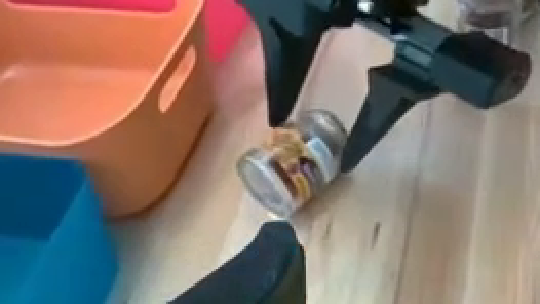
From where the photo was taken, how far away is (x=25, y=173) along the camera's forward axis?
35.4 cm

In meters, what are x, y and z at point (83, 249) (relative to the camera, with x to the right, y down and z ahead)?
(-0.088, 0.047, 0.334)

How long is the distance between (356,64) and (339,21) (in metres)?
0.18

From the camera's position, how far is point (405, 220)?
1.168ft

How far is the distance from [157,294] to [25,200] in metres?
0.09

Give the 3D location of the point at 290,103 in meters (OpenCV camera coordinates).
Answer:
(0.013, -0.027, 0.377)

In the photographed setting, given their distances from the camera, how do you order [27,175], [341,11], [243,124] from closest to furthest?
[341,11] → [27,175] → [243,124]

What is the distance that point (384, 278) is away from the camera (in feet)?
1.10

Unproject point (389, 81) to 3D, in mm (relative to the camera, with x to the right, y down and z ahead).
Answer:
(57, -34, 314)

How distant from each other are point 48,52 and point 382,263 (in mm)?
288

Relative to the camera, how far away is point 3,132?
1.526ft

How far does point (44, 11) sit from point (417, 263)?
0.988 feet

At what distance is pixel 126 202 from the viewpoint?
37.8 centimetres

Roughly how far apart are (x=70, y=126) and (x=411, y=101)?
0.24m

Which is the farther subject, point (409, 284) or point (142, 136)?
point (142, 136)

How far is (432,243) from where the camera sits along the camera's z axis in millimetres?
342

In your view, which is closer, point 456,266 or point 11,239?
point 456,266

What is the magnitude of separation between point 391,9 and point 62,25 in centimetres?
25.8

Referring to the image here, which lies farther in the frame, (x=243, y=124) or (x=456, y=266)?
(x=243, y=124)

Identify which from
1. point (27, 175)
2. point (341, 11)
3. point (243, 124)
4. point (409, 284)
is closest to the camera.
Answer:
point (341, 11)

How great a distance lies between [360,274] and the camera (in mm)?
339

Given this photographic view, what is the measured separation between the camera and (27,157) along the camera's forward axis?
0.34 metres

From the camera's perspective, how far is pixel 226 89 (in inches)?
18.17
